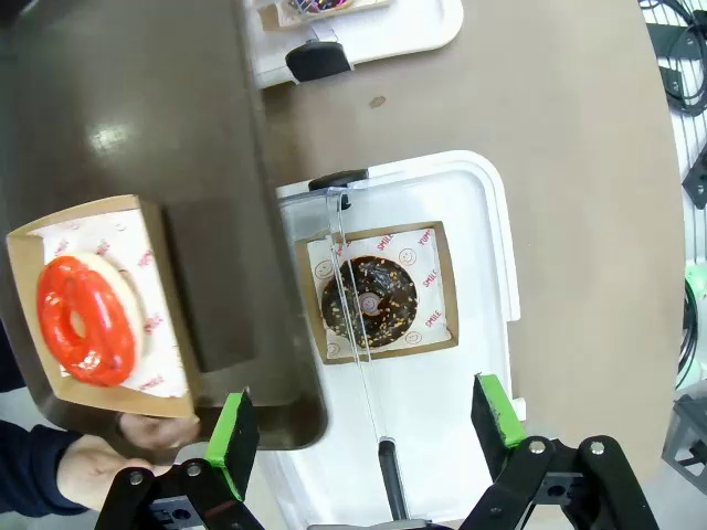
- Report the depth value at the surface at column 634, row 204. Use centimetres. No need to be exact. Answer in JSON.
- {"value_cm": 37}
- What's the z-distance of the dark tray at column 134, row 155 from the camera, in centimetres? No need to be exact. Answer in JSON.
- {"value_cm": 22}
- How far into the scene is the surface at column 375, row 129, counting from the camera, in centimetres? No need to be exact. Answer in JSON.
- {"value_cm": 39}
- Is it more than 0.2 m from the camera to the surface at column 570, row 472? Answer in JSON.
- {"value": false}
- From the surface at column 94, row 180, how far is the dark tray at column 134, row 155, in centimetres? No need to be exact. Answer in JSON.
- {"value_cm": 4}
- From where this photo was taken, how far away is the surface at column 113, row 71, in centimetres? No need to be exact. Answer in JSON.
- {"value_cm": 21}
